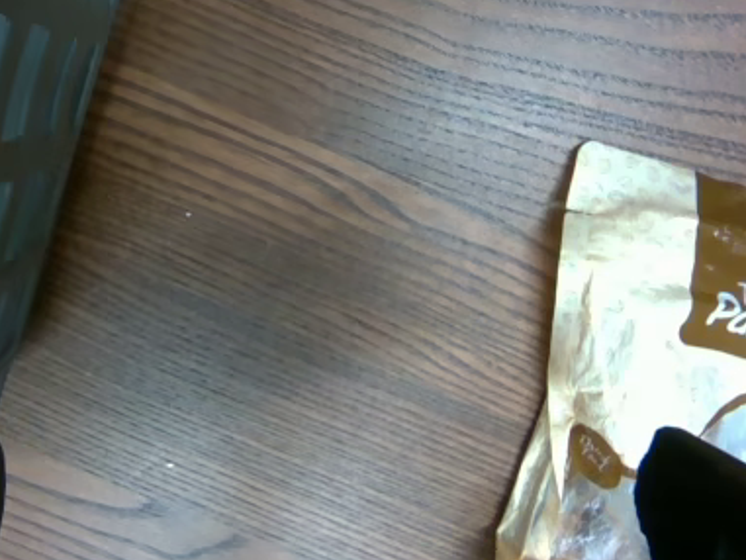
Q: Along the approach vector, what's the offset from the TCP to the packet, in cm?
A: Looks like 12.3 cm.
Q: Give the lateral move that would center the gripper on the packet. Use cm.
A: 15.9 cm right or so.
